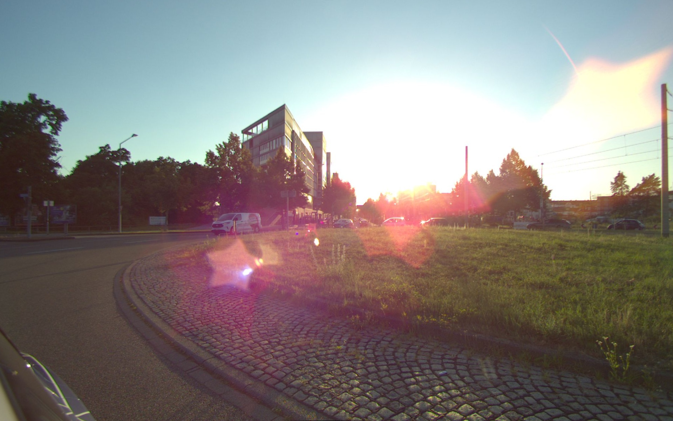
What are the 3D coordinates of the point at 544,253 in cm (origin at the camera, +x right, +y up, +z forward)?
(619, -126, 1015)

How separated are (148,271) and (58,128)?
4555cm

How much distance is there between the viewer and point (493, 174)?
69.1 m

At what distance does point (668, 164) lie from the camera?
19406 millimetres

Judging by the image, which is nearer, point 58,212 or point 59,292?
point 59,292

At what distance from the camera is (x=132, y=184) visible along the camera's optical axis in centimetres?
7223

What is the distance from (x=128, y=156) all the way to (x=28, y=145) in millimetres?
34893

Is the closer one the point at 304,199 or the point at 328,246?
the point at 328,246

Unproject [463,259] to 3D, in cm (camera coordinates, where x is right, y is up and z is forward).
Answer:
(342, -126, 904)

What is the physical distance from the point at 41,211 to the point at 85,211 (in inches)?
245

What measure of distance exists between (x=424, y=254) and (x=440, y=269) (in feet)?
9.40

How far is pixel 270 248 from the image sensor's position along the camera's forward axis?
1364 cm

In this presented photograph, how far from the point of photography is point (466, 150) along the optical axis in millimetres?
36612

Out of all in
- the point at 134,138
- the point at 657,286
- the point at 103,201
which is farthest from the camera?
the point at 103,201

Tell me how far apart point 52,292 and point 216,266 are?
10.7 ft

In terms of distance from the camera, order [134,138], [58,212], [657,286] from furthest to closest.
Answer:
1. [58,212]
2. [134,138]
3. [657,286]

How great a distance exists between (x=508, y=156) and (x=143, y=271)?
2875 inches

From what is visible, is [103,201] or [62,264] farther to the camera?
[103,201]

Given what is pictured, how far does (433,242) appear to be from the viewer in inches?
554

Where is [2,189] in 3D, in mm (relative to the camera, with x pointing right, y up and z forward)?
(-37284, 2198, 39632)

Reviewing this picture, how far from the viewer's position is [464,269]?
7471 millimetres

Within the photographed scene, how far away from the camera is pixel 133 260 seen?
12253mm

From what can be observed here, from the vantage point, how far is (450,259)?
9149mm
